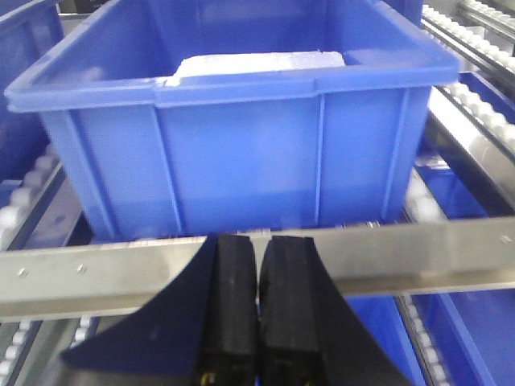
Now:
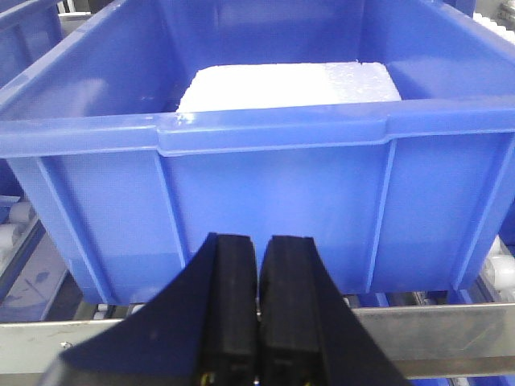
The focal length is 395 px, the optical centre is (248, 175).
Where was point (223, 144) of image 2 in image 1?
[200, 98]
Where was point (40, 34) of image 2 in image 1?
[44, 30]
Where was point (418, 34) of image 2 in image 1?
[363, 25]
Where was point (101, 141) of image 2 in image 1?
[113, 98]
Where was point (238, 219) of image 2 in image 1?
[215, 162]
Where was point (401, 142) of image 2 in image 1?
[329, 98]
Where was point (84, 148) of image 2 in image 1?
[100, 103]
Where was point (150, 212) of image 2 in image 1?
[147, 157]
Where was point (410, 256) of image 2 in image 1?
[347, 192]
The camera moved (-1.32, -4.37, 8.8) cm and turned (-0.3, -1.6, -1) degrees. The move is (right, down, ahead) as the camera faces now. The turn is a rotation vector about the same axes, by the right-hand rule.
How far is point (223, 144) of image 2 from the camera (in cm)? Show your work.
In image 1: (200, 98)
Lens distortion: small
With the camera's turn undone = (200, 98) rotated by (0.3, 1.6, 1) degrees = (212, 95)
Shift in y = 95 − 144 = -49 px
Pixels from centre = 95 − 175 = -80 px
Depth = (focal length × move down − pixels from centre × move ahead) / shift = (395 × (-4.37) − (-80) × 8.8) / (-49) = (-1726.15 − (-704)) / (-49) = -1022.15 / (-49) = 20.9 cm
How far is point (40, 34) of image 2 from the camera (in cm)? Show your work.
In image 1: (44, 30)
Lens distortion: small
With the camera's turn undone = (44, 30) rotated by (0.3, 1.6, 1) degrees = (60, 26)
Shift in x = 60 − 40 = 20 px
Pixels from centre = 60 − 248 = -188 px
Depth = (focal length × move right − pixels from centre × move ahead) / shift = (395 × (-1.32) − (-188) × 8.8) / 20 = (-521.4 − (-1654.4)) / 20 = 1133 / 20 = 56.6 cm
